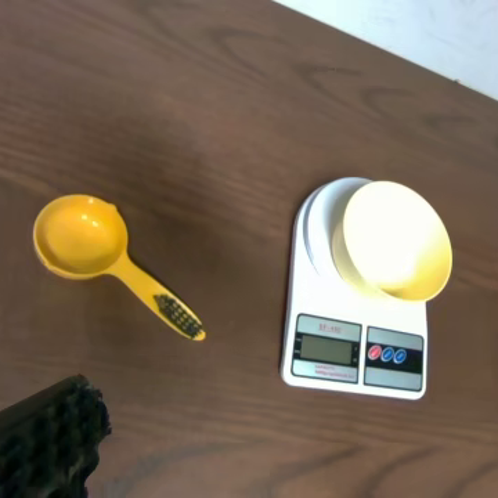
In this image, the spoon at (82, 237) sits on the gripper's left.
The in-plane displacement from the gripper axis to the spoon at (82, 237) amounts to 7.4 inches left and 3.0 inches down.
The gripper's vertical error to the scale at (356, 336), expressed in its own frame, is 7.4 inches down.
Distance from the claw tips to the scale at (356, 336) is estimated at 13.1 inches.
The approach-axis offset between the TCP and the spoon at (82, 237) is 10.0 inches.
